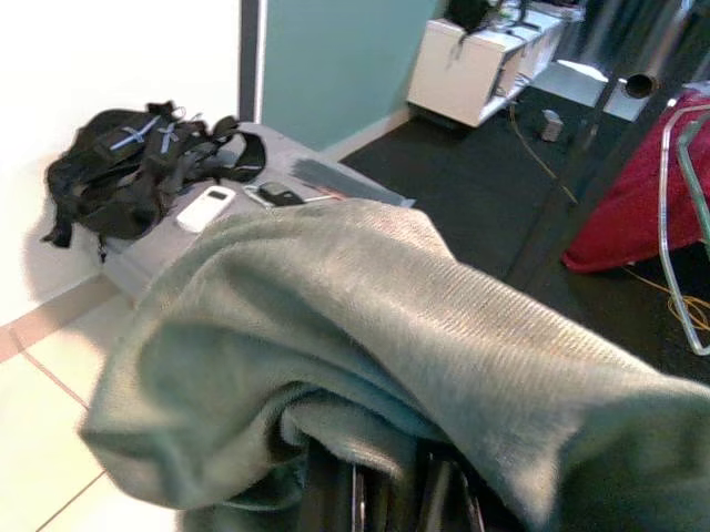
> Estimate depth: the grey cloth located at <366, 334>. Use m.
0.071 metres
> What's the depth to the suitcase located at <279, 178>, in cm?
97.5 centimetres
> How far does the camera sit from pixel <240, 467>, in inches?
3.7 inches
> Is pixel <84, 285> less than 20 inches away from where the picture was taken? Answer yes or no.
No
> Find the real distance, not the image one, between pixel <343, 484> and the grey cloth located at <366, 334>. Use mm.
22 millimetres
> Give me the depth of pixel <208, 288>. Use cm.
9.4 centimetres
